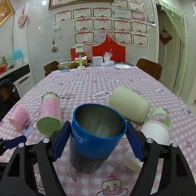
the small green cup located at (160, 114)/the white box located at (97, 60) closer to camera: the small green cup
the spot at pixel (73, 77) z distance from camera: 59.5 cm
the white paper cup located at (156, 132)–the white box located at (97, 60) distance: 86.8 cm
